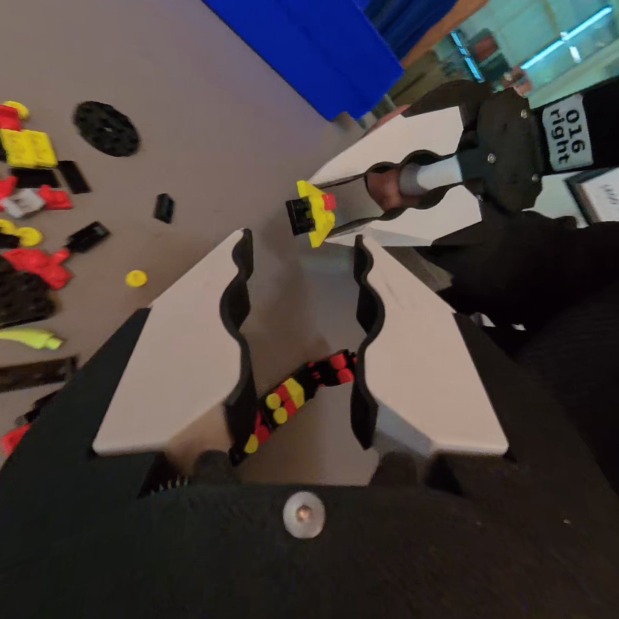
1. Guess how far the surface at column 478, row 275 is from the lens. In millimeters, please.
Roughly 391 mm from the viewpoint.
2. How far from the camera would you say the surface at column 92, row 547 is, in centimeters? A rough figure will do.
It's about 5 cm away.
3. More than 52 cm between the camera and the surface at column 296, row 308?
no
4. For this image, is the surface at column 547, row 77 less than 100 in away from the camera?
no
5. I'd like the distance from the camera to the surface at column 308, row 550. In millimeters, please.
Roughly 51 mm.
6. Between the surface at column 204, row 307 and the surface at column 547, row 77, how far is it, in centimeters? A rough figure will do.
Just about 593 cm.
